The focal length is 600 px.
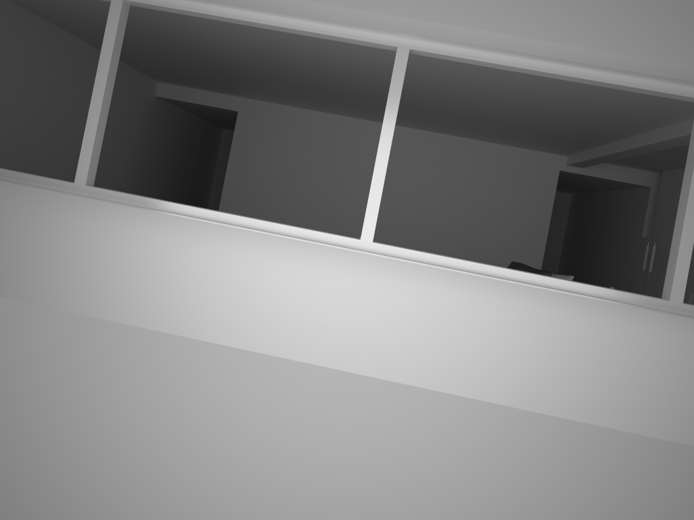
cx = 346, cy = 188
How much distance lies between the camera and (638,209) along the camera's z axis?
9.55 meters

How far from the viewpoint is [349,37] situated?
12.7ft

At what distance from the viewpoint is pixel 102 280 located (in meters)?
4.27

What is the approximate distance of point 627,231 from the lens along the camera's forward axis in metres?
9.78

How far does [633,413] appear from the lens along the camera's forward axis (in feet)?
13.1

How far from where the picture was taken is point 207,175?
13277 millimetres

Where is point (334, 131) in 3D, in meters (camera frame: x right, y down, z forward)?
(-0.20, -0.93, 9.60)

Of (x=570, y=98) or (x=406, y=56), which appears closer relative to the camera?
(x=406, y=56)

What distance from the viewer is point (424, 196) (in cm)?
947

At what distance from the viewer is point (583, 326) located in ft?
13.2

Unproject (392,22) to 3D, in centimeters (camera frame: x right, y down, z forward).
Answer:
(32, -116, 419)

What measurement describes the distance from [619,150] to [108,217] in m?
5.80

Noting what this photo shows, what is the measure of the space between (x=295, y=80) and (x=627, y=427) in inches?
202

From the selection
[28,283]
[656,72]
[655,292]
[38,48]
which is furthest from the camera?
[655,292]

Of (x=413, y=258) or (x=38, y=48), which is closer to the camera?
(x=413, y=258)

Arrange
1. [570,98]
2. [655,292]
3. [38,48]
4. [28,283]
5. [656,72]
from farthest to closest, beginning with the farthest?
[655,292] → [38,48] → [570,98] → [28,283] → [656,72]

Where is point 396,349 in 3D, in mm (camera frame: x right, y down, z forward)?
(343, 1106, 4106)

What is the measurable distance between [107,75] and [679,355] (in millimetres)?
4251

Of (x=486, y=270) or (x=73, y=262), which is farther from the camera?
(x=73, y=262)

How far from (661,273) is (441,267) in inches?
240

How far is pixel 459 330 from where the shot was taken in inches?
161

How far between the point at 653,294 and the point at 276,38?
651cm

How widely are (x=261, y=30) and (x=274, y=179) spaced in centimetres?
458
